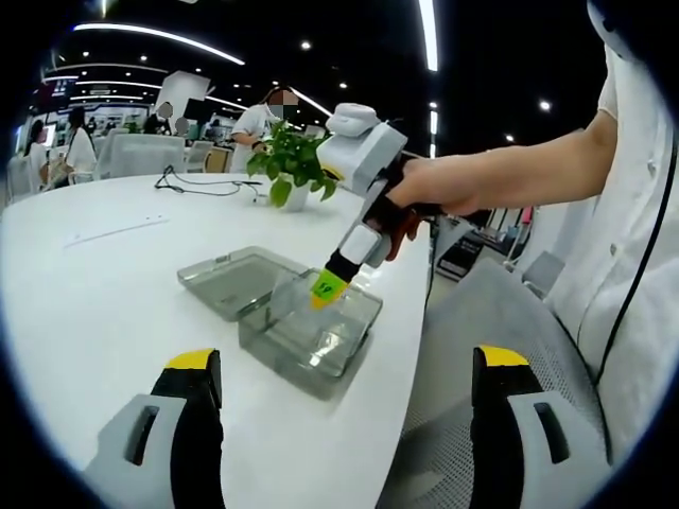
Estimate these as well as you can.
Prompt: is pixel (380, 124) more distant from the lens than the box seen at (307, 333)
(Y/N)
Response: N

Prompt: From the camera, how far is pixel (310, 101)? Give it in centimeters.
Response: 423.4

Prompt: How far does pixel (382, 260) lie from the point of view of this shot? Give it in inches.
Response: 7.9

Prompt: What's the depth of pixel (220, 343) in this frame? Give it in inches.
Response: 7.9

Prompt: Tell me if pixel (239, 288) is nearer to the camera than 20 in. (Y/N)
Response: Y

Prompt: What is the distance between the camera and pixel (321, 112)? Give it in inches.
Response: 182.8

